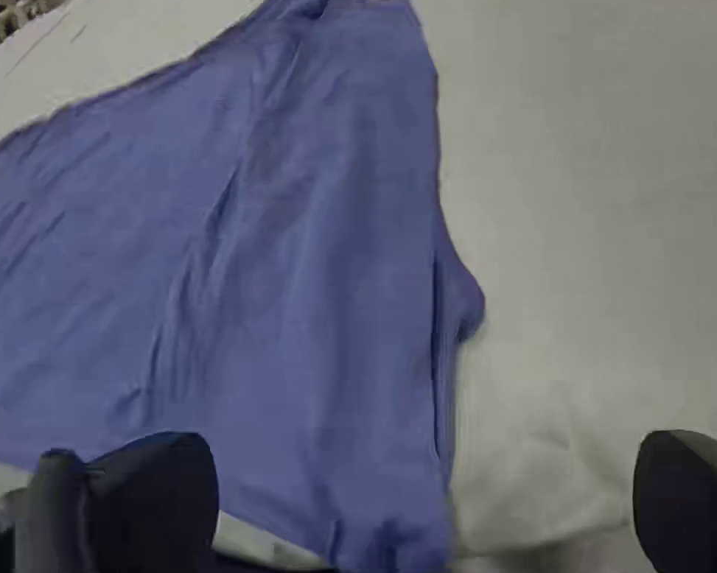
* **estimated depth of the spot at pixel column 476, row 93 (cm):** 29.2
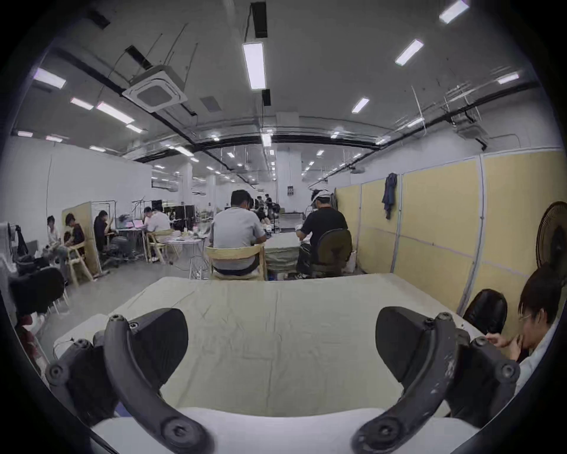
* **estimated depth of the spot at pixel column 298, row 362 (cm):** 49.9
